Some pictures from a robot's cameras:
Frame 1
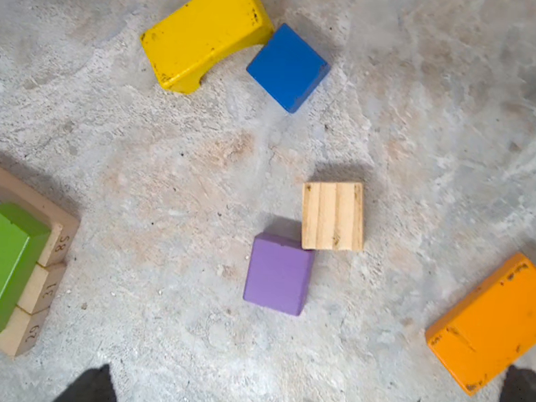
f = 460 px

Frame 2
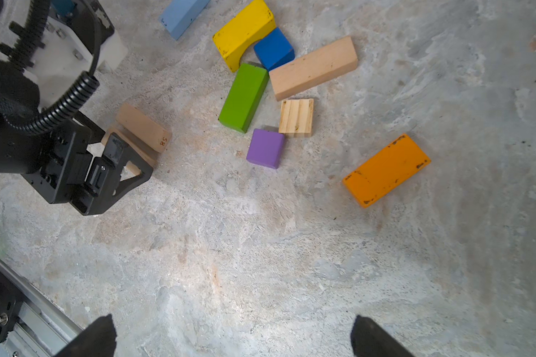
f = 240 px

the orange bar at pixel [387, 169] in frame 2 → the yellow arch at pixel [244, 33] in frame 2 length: 6.9 in
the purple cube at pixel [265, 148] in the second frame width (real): 1.2 in
